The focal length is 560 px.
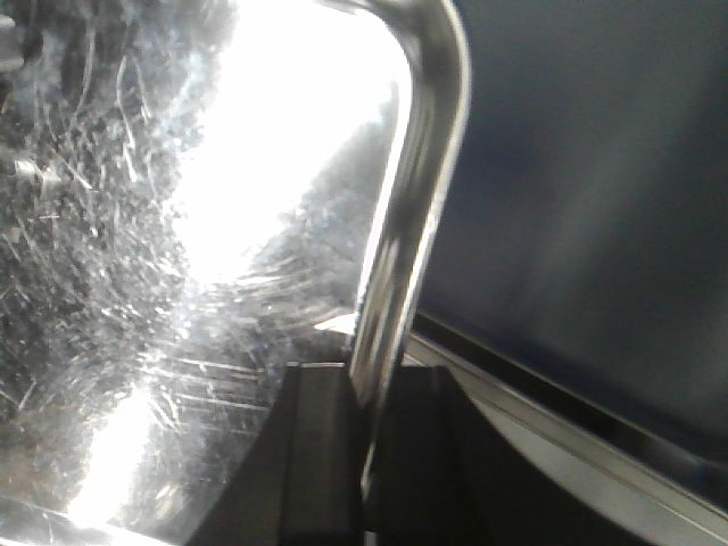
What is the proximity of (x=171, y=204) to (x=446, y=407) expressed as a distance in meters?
0.08

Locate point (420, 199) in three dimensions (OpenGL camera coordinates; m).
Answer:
(0.013, 0.012, -0.123)

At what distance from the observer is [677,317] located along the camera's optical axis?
228 millimetres

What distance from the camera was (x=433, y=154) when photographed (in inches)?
4.77

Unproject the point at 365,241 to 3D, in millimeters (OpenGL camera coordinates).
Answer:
(1, 3, -130)

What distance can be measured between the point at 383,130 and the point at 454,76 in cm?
1.9

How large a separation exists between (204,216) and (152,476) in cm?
7.1

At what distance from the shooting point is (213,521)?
68 millimetres

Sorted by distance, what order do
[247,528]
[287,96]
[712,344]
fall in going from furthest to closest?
[712,344] → [287,96] → [247,528]

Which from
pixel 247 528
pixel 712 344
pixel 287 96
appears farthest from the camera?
pixel 712 344

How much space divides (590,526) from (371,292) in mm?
73

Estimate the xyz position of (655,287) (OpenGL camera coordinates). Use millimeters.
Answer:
(122, -14, -235)

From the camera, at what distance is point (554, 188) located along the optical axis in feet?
0.81

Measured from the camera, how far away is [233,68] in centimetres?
12.4

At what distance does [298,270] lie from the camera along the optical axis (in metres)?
0.14

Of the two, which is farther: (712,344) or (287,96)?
(712,344)

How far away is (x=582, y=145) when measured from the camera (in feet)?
0.79

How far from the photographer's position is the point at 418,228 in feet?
0.40

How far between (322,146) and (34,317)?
8.4cm

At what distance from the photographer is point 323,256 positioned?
0.437 feet

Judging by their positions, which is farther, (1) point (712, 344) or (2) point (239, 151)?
(1) point (712, 344)

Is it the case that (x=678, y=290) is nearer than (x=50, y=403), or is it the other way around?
(x=50, y=403)

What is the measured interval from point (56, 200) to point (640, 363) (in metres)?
0.22
